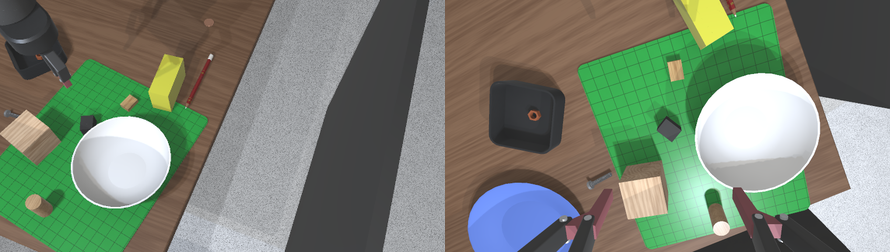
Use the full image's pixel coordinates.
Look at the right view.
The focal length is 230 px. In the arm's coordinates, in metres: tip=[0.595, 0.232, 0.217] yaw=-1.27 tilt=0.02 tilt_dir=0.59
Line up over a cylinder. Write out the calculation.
Cylinder: pixel (718, 219)
Going straight down, the gripper lands at: (672, 130)
Offset right in the picture ~ 0.075 m
Offset up in the picture ~ -0.145 m
Picture right, in the arm's axes = (cos(yaw), sin(yaw)) = (cos(-1.27), sin(-1.27)) = (0.296, -0.955)
Picture up, in the arm's axes = (-sin(yaw), cos(yaw)) = (0.955, 0.296)
Move = offset right * picture right + offset up * picture up = 0.075 * (0.296, -0.955) + (-0.145) * (0.955, 0.296) = (-0.116, -0.115) m
Goal = tip + move = (0.595, 0.232) + (-0.116, -0.115) = (0.479, 0.117) m
Length of the move = sqrt((-0.116)**2 + (-0.115)**2) = 0.163 m
Lined up already (within 0.02 m)? 0.163 >= 0.02, so no
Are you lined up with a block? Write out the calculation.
Block: pixel (669, 128)
Going straight down, the gripper lands at: (672, 130)
Offset right in the picture ~ -0.004 m
Offset up in the picture ~ 0.003 m
Picture right, in the arm's axes = (cos(yaw), sin(yaw)) = (cos(-1.27), sin(-1.27)) = (0.296, -0.955)
Picture up, in the arm's axes = (-sin(yaw), cos(yaw)) = (0.955, 0.296)
Move = offset right * picture right + offset up * picture up = -0.004 * (0.296, -0.955) + 0.003 * (0.955, 0.296) = (0.002, 0.005) m
Goal = tip + move = (0.595, 0.232) + (0.002, 0.005) = (0.597, 0.237) m
Length of the move = sqrt(0.002**2 + 0.005**2) = 0.005 m
Lined up (within 0.02 m)? 0.005 < 0.02, so yes
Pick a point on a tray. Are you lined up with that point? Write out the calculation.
Tray: pixel (517, 120)
Going straight down, the gripper lands at: (672, 130)
Offset right in the picture ~ -0.262 m
Offset up in the picture ~ 0.013 m
Picture right, in the arm's axes = (cos(yaw), sin(yaw)) = (cos(-1.27), sin(-1.27)) = (0.296, -0.955)
Picture up, in the arm's axes = (-sin(yaw), cos(yaw)) = (0.955, 0.296)
Move = offset right * picture right + offset up * picture up = -0.262 * (0.296, -0.955) + 0.013 * (0.955, 0.296) = (-0.065, 0.254) m
Goal = tip + move = (0.595, 0.232) + (-0.065, 0.254) = (0.530, 0.486) m
Length of the move = sqrt((-0.065)**2 + 0.254**2) = 0.262 m
Lined up (within 0.02 m)? 0.262 >= 0.02, so no
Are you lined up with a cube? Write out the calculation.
Cube: pixel (644, 190)
Going straight down, the gripper lands at: (672, 130)
Offset right in the picture ~ -0.042 m
Offset up in the picture ~ -0.082 m
Picture right, in the arm's axes = (cos(yaw), sin(yaw)) = (cos(-1.27), sin(-1.27)) = (0.296, -0.955)
Picture up, in the arm's axes = (-sin(yaw), cos(yaw)) = (0.955, 0.296)
Move = offset right * picture right + offset up * picture up = -0.042 * (0.296, -0.955) + (-0.082) * (0.955, 0.296) = (-0.091, 0.016) m
Goal = tip + move = (0.595, 0.232) + (-0.091, 0.016) = (0.504, 0.248) m
Length of the move = sqrt((-0.091)**2 + 0.016**2) = 0.092 m
Lined up (within 0.02 m)? 0.092 >= 0.02, so no
